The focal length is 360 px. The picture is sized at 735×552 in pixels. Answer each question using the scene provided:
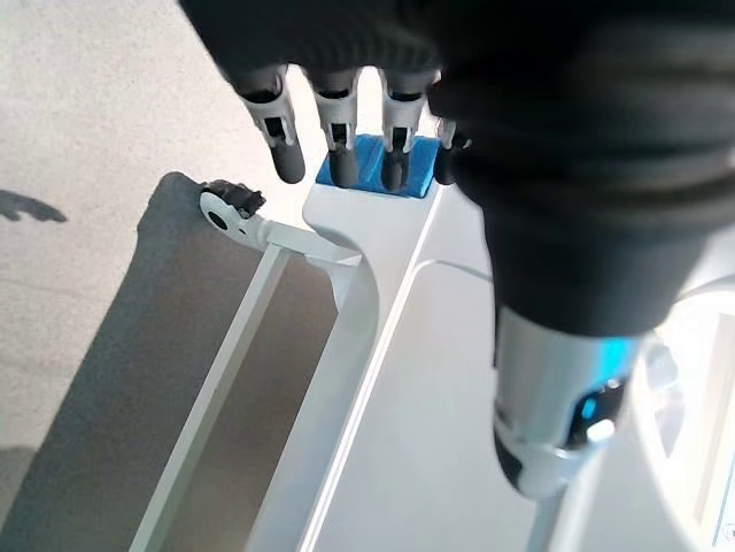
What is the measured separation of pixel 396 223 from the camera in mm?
260

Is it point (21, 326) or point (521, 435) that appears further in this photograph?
point (21, 326)

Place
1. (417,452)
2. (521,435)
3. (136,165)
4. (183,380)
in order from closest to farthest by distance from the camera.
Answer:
(521,435) → (417,452) → (136,165) → (183,380)

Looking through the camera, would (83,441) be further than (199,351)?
No

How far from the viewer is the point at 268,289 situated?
1.833 ft

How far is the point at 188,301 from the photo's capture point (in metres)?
0.641

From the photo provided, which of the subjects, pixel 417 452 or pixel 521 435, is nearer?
pixel 521 435

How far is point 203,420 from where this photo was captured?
507 millimetres

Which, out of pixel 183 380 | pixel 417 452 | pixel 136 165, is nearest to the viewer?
pixel 417 452

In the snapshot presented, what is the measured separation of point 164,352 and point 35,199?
0.935ft

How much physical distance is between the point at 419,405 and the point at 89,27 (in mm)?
620

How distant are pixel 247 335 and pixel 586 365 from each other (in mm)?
528

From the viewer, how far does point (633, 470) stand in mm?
170

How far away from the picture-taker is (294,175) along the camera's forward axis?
0.168 meters

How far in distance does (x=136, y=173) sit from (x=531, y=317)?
2.082 ft

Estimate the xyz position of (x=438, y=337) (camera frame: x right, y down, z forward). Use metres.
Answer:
(0.039, 0.023, 0.222)

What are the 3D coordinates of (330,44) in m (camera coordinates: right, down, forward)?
(-0.008, -0.048, 0.067)

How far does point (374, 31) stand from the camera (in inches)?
2.44

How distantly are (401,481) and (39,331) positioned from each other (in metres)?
0.548

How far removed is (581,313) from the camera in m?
0.060

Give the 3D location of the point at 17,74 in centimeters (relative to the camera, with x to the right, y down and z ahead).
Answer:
(-41.7, -26.6, 41.6)

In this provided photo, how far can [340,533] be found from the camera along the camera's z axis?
20.4 centimetres

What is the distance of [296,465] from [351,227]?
0.181 metres
